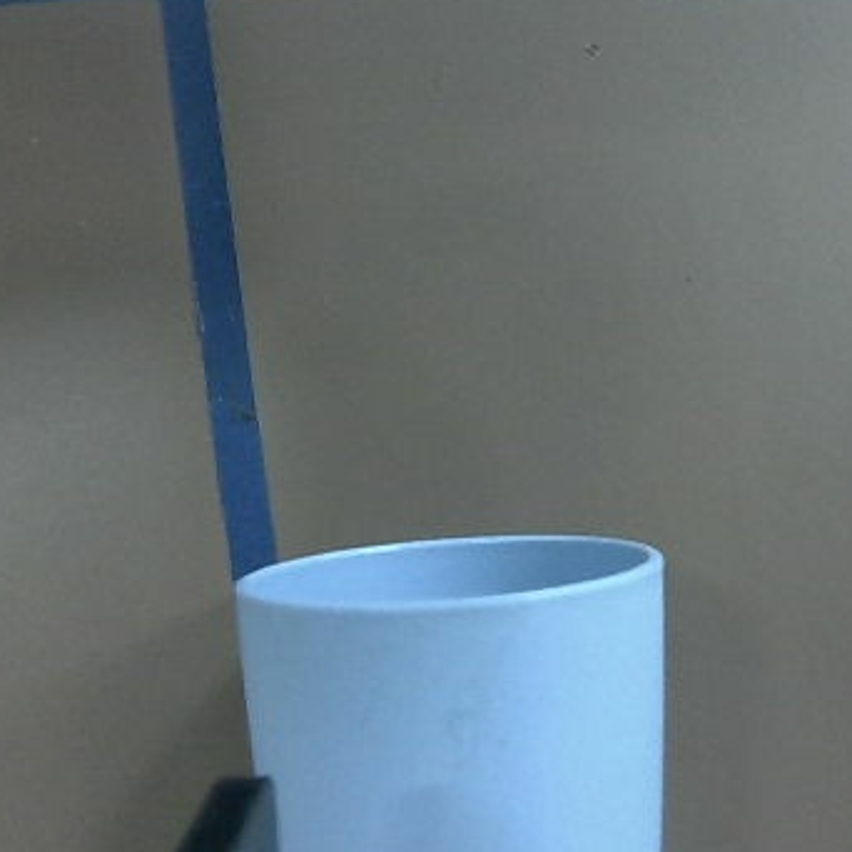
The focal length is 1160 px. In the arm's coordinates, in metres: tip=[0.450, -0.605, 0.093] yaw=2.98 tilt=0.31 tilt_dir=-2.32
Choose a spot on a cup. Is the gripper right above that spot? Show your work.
Cup: at (454, 693)
Going straight down, the gripper lands at: (580, 772)
Gap right in the picture ≈ -0.020 m
Gap up in the picture ≈ 0.014 m
Picture right, in the arm's axes = (cos(yaw), sin(yaw)) = (cos(2.98), sin(2.98)) = (-0.987, 0.161)
Picture up, in the arm's axes = (-sin(yaw), cos(yaw)) = (-0.161, -0.987)
Move = gap right × picture right + gap up × picture up = -0.020 × (-0.987, 0.161) + 0.014 × (-0.161, -0.987) = (0.017, -0.017) m
New position = tip + move = (0.450, -0.605) + (0.017, -0.017) = (0.467, -0.622) m
Distance to move = √(0.017² + (-0.017)²) = 0.024 m
Lined up (within 0.02 m)? 0.024 ≥ 0.02, so no
